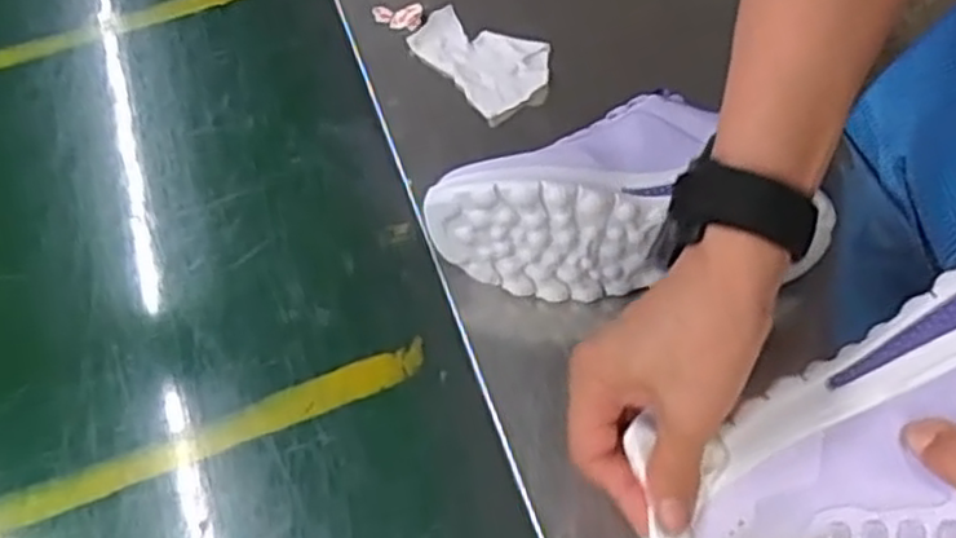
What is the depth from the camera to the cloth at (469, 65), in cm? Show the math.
Edges: (442, 7), (544, 100)
Physical span across the line of sight: about 9.4 cm
Span in the image = sqrt((544 - 442)^2 + (100 - 7)^2) = 138 px
Focal length: about 890 px
Depth = focal length * physical span / span in the image = 890 * 9.4 / 138 = 60.6 cm
